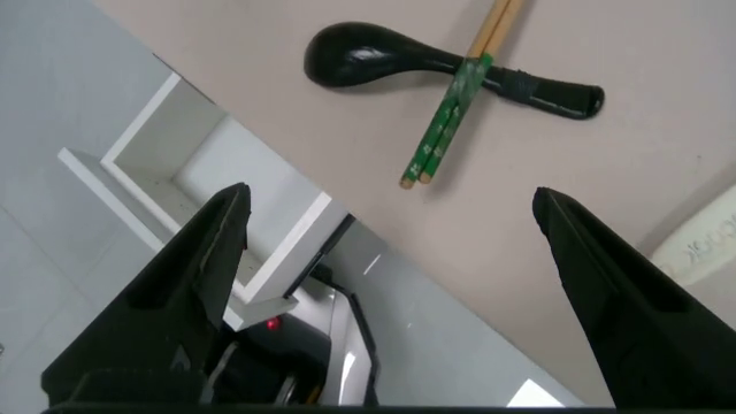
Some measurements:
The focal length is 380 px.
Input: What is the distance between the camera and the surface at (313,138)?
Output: About 258 mm.
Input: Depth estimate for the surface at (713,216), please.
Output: About 230 mm.
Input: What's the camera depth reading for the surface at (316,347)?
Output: About 783 mm.
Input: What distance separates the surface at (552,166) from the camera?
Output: About 244 mm.
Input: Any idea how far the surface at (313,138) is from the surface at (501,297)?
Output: About 160 mm.
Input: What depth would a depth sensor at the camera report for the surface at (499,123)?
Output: About 251 mm.
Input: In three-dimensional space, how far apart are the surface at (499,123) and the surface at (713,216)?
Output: About 142 mm.
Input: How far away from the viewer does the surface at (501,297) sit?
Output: About 230 mm.
